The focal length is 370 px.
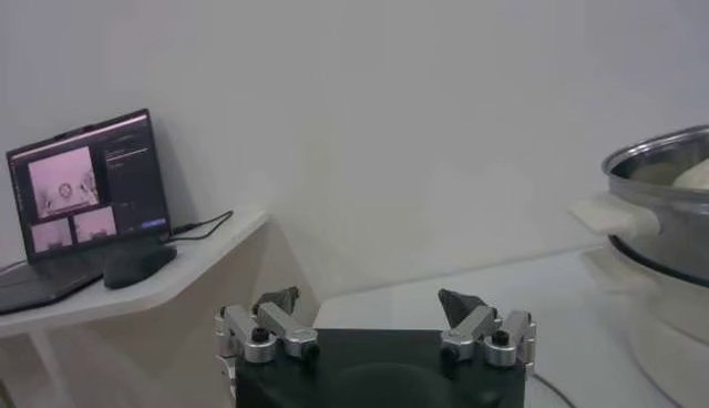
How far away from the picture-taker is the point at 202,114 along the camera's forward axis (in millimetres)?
718

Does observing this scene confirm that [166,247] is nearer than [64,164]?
Yes

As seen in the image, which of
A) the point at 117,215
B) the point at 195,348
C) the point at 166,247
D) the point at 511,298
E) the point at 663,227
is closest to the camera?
the point at 663,227

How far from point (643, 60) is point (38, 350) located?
1.44 metres

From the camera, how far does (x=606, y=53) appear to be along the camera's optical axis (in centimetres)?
59.6

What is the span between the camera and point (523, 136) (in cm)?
64.3

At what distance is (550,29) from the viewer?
1.967 ft

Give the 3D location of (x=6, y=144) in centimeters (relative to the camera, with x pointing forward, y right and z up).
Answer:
(79.6, -77.2, 13.4)

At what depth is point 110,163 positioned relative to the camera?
73.0cm

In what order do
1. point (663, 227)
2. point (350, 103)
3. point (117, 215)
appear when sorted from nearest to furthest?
point (663, 227), point (350, 103), point (117, 215)

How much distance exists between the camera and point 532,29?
60.3cm

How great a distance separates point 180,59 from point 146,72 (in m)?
0.08

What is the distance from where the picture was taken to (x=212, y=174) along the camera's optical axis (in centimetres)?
74.2

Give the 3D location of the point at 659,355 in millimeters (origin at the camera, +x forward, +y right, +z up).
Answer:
(338, 285, -140)

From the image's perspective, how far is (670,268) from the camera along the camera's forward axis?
29.5 cm

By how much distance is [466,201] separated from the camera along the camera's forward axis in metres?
0.68

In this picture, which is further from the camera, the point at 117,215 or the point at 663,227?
the point at 117,215

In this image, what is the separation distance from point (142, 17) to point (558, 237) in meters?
0.89

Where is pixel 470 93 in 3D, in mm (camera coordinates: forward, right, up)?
(639, 200, 196)

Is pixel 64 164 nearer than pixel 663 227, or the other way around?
pixel 663 227

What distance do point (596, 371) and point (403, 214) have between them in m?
0.39

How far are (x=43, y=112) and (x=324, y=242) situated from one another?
2.159ft

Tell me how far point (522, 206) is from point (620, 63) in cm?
28.0
